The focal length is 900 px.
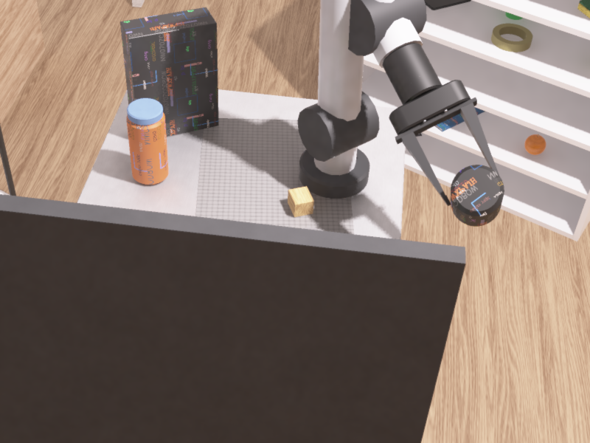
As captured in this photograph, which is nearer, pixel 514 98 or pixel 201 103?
pixel 201 103

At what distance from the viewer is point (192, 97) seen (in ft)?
5.349

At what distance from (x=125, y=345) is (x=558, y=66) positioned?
1.849 metres

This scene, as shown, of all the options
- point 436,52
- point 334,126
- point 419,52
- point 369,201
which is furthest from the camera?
point 436,52

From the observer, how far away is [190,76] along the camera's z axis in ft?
5.247

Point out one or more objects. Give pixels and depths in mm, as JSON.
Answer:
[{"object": "block", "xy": [300, 201], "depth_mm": 1508}, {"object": "box", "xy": [175, 66], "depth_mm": 1573}, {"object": "jar", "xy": [147, 141], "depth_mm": 1498}]

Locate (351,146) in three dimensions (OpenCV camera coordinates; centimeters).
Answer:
(9.4, -12.5, 150.9)

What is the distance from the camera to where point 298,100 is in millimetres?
1770

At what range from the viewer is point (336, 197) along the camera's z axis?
155.6cm

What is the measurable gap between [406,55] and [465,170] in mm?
199

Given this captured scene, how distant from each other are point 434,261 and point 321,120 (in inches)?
29.07

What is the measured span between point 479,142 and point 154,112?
1.747ft

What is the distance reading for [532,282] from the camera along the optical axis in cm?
251.2

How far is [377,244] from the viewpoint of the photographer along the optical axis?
2.520ft

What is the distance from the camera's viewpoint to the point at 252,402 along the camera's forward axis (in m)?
0.928

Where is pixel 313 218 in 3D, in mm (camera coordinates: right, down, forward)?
(31, -6, 1525)

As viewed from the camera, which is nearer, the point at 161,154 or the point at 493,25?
the point at 161,154

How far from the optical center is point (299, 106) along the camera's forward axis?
175.6 centimetres
